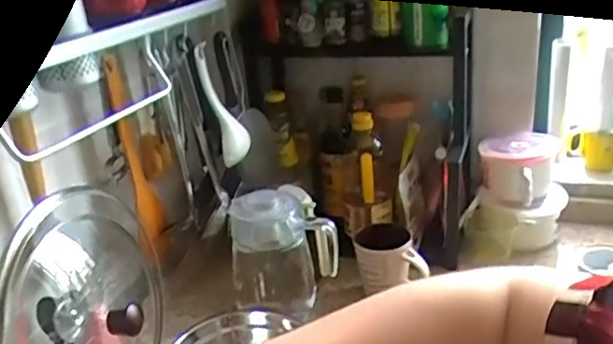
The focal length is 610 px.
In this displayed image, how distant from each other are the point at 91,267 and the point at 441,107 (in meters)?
0.588

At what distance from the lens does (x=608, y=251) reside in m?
1.060

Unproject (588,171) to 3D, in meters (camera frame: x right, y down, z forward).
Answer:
(0.618, -0.001, 1.348)

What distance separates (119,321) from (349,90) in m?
0.608

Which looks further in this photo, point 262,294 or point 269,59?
point 269,59

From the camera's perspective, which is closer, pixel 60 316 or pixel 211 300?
pixel 60 316

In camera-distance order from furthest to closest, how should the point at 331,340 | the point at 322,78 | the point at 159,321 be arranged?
the point at 322,78, the point at 159,321, the point at 331,340

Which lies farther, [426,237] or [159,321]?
[426,237]

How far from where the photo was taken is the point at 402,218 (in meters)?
1.047

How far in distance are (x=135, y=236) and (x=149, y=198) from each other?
67 millimetres

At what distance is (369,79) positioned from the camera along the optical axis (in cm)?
116.9

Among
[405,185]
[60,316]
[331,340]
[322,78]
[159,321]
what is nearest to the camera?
[331,340]

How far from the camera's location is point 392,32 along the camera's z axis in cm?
105.7

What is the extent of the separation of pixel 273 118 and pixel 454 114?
32.9 centimetres

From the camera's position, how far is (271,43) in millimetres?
1206

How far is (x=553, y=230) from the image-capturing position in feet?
3.709

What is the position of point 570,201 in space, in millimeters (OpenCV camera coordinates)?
(504, 56, 1173)

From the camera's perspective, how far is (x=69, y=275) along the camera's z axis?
2.600 ft

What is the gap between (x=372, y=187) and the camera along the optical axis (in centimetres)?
105.3

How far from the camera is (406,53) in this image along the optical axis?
1.034m

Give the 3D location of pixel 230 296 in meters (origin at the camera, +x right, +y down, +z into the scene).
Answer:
(-0.128, 0.210, 1.032)

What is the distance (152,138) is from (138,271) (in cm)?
22.7

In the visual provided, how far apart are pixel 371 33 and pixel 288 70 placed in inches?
8.07
